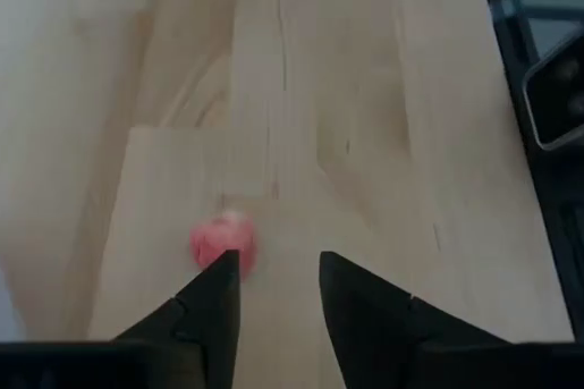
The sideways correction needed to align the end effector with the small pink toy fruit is 2.0 centimetres left.
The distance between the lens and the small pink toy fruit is 15.9 centimetres.
